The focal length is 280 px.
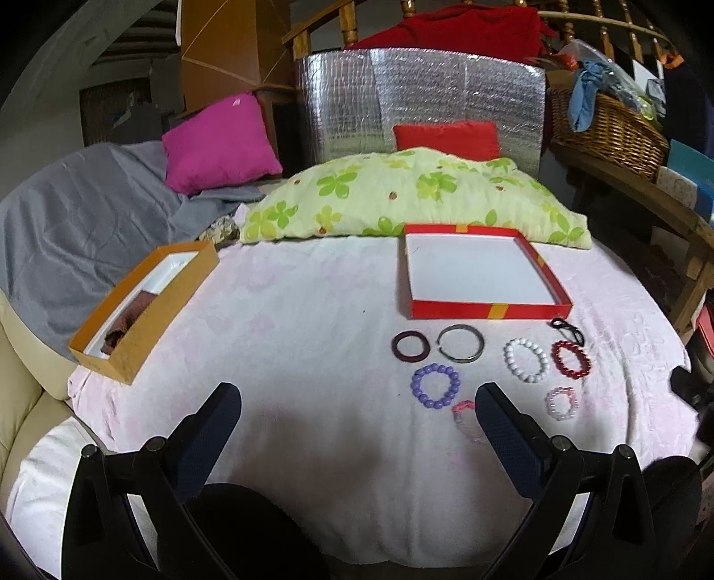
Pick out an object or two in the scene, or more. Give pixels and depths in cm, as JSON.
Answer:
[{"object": "pale pink blanket", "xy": [313, 312], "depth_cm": 40.8}]

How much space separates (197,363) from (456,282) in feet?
1.385

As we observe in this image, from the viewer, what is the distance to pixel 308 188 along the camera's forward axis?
0.609 meters

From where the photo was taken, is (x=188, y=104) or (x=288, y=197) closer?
(x=288, y=197)

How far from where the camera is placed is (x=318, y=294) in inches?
17.35

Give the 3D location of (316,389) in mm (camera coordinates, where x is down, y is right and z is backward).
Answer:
(95, -47, -304)

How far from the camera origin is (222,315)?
42.0 centimetres

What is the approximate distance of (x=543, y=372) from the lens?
0.276 metres

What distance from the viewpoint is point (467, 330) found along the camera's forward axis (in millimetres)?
353

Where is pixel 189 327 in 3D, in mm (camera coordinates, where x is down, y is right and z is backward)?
(35, -284, -406)

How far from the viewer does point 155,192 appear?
1.944ft

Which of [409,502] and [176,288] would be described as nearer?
[409,502]

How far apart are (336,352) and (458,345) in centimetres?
15.7

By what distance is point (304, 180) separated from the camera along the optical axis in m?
0.648

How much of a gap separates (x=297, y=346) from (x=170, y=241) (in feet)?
1.805

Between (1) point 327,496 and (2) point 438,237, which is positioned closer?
(1) point 327,496

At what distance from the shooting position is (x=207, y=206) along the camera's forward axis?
0.645m

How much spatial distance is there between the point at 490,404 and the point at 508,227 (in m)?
0.568
